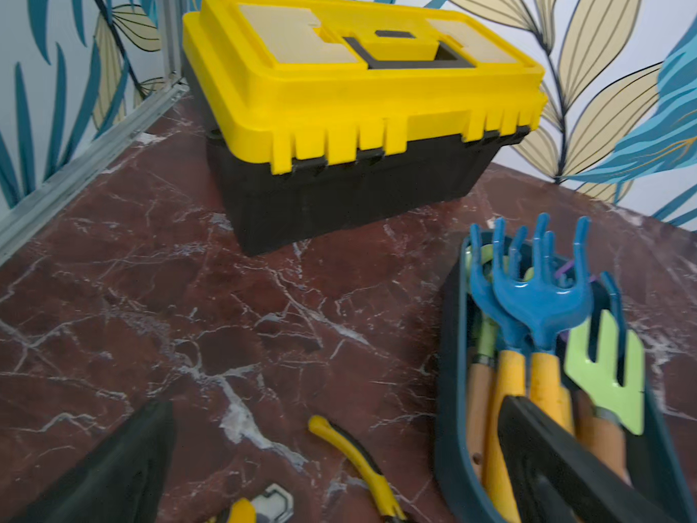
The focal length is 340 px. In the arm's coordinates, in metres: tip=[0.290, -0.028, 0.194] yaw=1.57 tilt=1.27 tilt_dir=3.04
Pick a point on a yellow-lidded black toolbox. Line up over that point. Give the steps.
Yellow-lidded black toolbox: at (365, 105)
Going straight down, the gripper lands at: (253, 509)
Offset right in the picture: about 0.030 m
Offset up in the picture: about 0.210 m
Picture right, in the arm's axes = (cos(yaw), sin(yaw)) = (cos(1.57), sin(1.57)) = (0.001, 1.000)
Picture up, in the arm's axes = (-sin(yaw), cos(yaw)) = (-1.000, 0.001)
Move = offset right * picture right + offset up * picture up = 0.030 * (0.001, 1.000) + 0.210 * (-1.000, 0.001) = (-0.210, 0.030) m
Target = tip + move = (0.290, -0.028) + (-0.210, 0.030) = (0.080, 0.002) m
Length of the move = sqrt((-0.210)^2 + 0.030^2) = 0.212 m
Lined up before the move (within 0.02 m)? 0.212 >= 0.02, so no
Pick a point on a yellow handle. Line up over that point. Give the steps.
Yellow handle: at (511, 376)
Going straight down, the gripper lands at: (253, 509)
Offset right in the picture: about 0.170 m
Offset up in the picture: about 0.070 m
Picture right, in the arm's axes = (cos(yaw), sin(yaw)) = (cos(1.57), sin(1.57)) = (0.001, 1.000)
Picture up, in the arm's axes = (-sin(yaw), cos(yaw)) = (-1.000, 0.001)
Move = offset right * picture right + offset up * picture up = 0.170 * (0.001, 1.000) + 0.070 * (-1.000, 0.001) = (-0.070, 0.170) m
Target = tip + move = (0.290, -0.028) + (-0.070, 0.170) = (0.220, 0.142) m
Length of the move = sqrt((-0.070)^2 + 0.170^2) = 0.184 m
Lined up before the move (within 0.02 m)? 0.184 >= 0.02, so no
